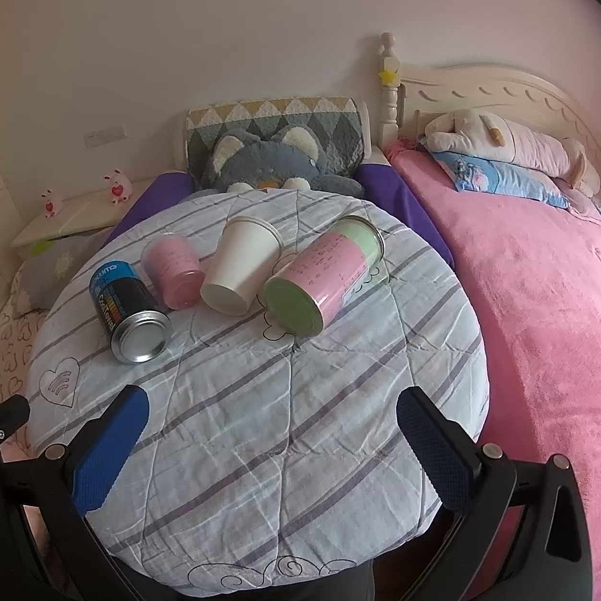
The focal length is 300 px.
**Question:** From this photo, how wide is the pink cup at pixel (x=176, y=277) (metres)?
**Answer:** 0.057 metres

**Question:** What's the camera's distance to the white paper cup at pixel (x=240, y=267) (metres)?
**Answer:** 0.291 metres

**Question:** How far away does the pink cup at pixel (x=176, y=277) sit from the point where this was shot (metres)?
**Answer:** 0.292 metres

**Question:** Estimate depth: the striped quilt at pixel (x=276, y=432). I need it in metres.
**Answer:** 0.221 metres

